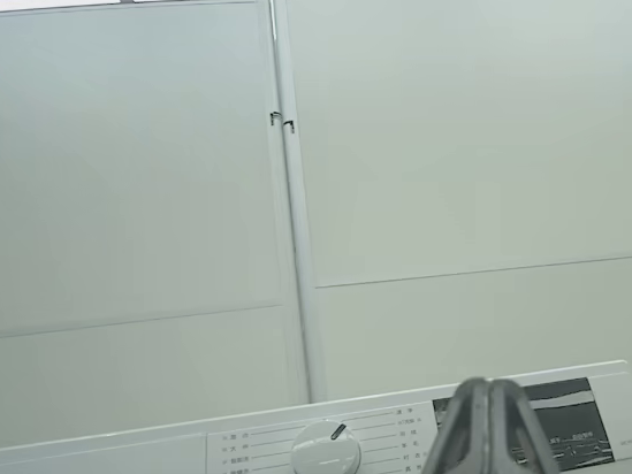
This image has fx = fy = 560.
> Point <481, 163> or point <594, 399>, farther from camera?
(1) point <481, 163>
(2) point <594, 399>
1
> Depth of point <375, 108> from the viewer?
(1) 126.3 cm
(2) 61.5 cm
1
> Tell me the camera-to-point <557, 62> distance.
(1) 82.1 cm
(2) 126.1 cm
2
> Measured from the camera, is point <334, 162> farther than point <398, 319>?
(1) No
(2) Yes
2
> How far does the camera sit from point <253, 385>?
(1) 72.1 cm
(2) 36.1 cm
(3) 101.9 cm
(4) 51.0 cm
3
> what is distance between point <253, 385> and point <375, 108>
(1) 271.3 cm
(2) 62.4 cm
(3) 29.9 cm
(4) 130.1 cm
2
